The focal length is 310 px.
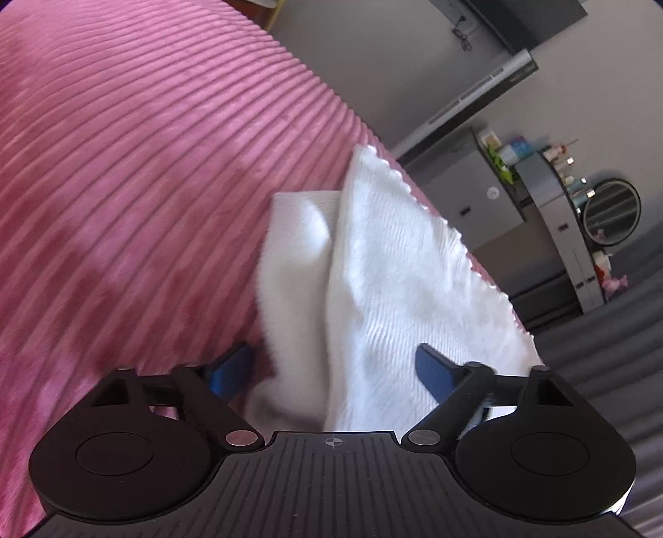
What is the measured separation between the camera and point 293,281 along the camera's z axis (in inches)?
6.62

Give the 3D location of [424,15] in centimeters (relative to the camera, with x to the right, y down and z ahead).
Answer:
(47.1, -127.2, 107.8)

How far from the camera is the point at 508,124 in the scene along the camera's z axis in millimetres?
1231

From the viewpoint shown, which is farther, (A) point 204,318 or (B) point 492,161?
(B) point 492,161

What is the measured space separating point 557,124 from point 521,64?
43.5 centimetres

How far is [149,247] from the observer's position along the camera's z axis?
12.5cm

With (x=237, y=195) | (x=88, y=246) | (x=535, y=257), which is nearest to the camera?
(x=88, y=246)

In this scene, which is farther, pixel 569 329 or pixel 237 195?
pixel 569 329

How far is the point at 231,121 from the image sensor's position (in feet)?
0.64

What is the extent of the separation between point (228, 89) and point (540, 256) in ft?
6.50

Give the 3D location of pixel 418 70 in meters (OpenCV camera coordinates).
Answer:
(0.456, -1.040, 1.293)

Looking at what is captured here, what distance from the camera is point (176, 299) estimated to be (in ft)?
0.41

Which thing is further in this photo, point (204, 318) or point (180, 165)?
point (180, 165)

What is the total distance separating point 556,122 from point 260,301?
5.561 ft

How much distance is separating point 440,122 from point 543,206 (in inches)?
22.97

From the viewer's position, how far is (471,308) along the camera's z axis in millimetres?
322

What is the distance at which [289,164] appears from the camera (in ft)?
0.71

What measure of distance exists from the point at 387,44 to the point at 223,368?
169.6 centimetres

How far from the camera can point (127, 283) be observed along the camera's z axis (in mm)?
112

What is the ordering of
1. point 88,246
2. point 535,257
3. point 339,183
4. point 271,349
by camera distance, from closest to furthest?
1. point 88,246
2. point 271,349
3. point 339,183
4. point 535,257

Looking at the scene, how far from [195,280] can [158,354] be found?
0.04m

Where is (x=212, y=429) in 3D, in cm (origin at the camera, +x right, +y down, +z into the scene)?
(-2.8, 3.7, 6.4)

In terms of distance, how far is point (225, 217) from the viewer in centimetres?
16.2
